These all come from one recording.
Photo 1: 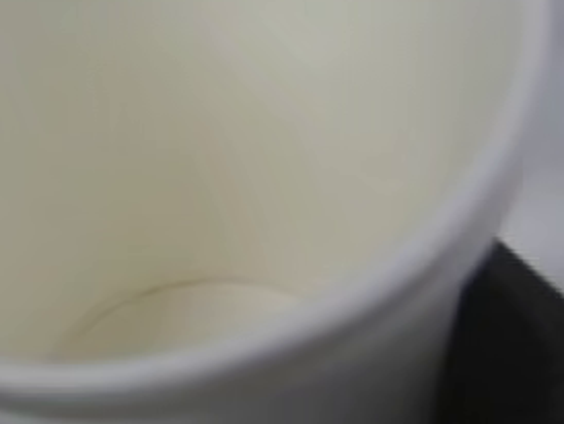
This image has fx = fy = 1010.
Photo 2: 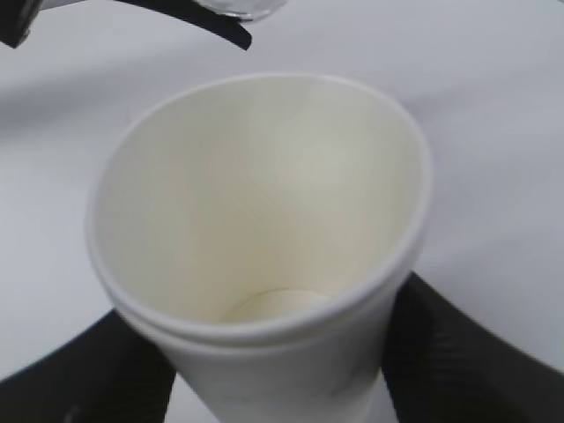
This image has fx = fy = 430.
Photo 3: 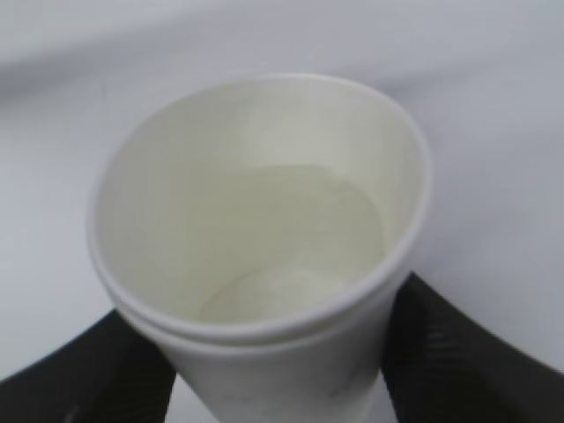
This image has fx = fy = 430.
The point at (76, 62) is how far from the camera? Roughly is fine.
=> 16 inches
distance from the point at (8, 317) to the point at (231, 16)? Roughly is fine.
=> 13 inches
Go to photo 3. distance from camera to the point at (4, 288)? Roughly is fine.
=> 9 inches
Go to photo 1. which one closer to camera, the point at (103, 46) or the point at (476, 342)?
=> The point at (476, 342)
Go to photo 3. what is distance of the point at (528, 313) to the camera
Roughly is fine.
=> 8 inches
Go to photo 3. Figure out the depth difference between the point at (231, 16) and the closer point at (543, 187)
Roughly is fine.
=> 8 inches
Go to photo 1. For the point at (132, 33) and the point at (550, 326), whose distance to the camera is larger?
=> The point at (132, 33)
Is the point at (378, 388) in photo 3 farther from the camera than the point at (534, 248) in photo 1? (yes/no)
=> No
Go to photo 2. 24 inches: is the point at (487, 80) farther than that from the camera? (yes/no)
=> No
